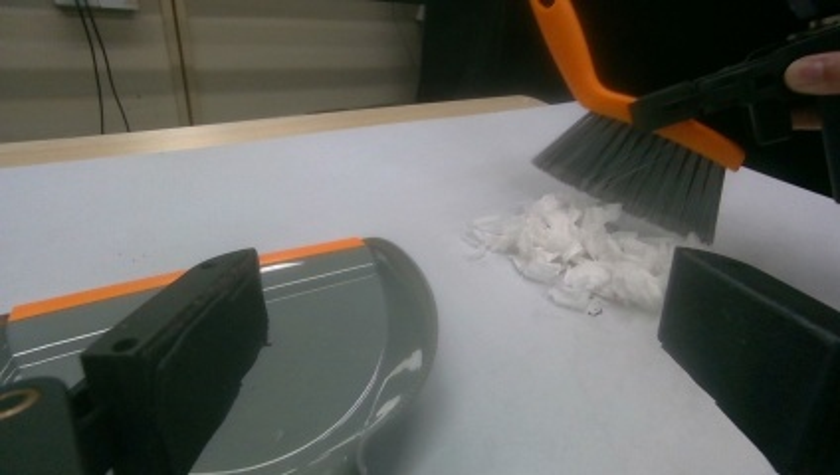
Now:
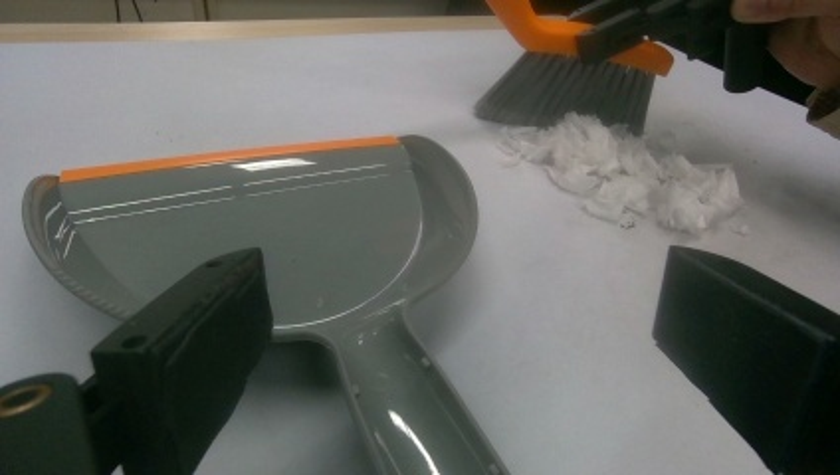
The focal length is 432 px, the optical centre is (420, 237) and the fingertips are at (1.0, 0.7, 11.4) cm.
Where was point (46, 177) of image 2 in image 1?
out of view
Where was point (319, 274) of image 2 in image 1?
[280, 401]
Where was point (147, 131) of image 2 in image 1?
[110, 253]
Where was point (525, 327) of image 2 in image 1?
[496, 441]
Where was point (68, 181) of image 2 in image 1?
[19, 318]
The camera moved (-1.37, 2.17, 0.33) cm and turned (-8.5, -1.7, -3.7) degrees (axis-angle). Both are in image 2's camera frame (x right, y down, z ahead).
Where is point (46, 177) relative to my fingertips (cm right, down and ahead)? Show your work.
In image 1: out of view, so can't triangulate
Depth by eye: about 19.0 cm
Right of the camera: about -16.7 cm
Down from the camera: about -2.7 cm
Offset = (right, down, depth) - fingertips = (-16.7, -2.7, 19.0) - (1.0, 0.7, 11.4) = (-17.7, -3.4, 7.6) cm
Would the fingertips close on that exact spot? no
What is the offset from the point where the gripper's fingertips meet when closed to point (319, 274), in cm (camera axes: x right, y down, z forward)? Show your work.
In image 1: (280, 401)
Lens distortion: small
Without the rotation = (280, 401) rotated by (8.5, 1.7, 3.7) degrees = (292, 322)
Disparity in y = 322 - 274 = 48 px
Pixels from centre = 322 - 237 = 85 px
Depth = (focal length * move down - pixels from centre * move ahead) / disparity = (432 * 2.17 - 85 * 0.33) / 48 = (937.44 - 28.05) / 48 = 909.39 / 48 = 18.9 cm
Right of the camera = (x - centre x) * depth / focal length = (319 - 420) * 18.9 / 432 = -4.4 cm
Down from the camera = (y - centre y) * depth / focal length = (274 - 237) * 18.9 / 432 = 1.6 cm
Offset = (right, down, depth) - fingertips = (-4.4, 1.6, 18.9) - (1.0, 0.7, 11.4) = (-5.4, 0.9, 7.5) cm
Would the fingertips close on that exact spot? no
